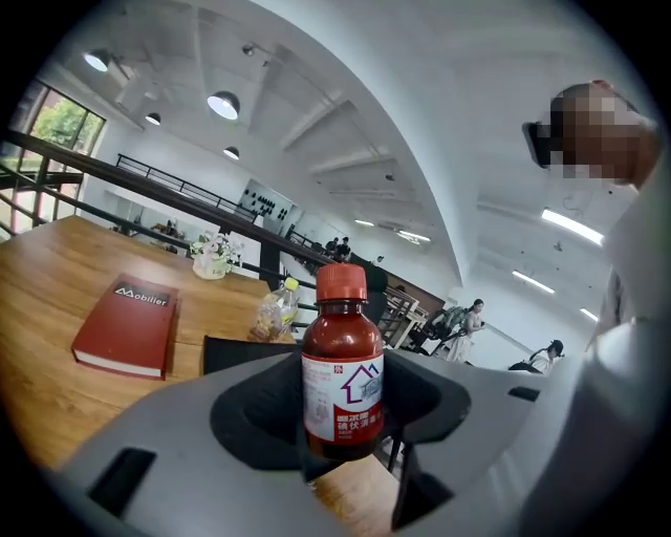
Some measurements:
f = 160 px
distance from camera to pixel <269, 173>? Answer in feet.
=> approx. 16.9 ft
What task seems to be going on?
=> Picking up or moving a bottle
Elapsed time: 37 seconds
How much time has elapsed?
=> 37 seconds have elapsed.
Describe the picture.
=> A gripper camera view shows a brown bottle with a red cap up close, with a wooden table, a red book, white flowers and people in a bright indoor space behind it.
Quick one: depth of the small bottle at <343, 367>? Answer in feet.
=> approx. 0.2 ft
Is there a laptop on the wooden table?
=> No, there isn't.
